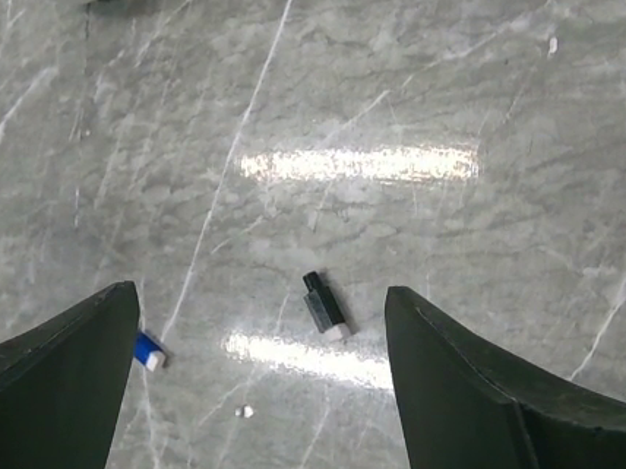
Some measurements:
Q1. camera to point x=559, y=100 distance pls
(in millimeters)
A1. Around 273 mm

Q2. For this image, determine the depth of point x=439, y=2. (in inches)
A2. Around 11.9 in

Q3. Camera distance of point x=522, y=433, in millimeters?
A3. Around 67 mm

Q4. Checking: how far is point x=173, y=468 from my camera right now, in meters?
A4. Around 0.386 m

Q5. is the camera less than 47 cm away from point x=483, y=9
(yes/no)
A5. Yes

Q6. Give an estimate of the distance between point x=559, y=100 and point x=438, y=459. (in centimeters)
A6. Around 22.1 cm

